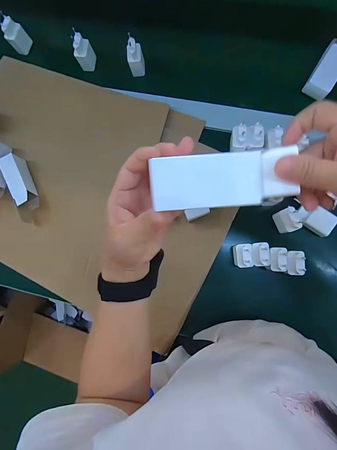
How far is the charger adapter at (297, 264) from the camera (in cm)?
41.3
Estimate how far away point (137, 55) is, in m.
0.500
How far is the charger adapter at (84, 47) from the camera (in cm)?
53.1
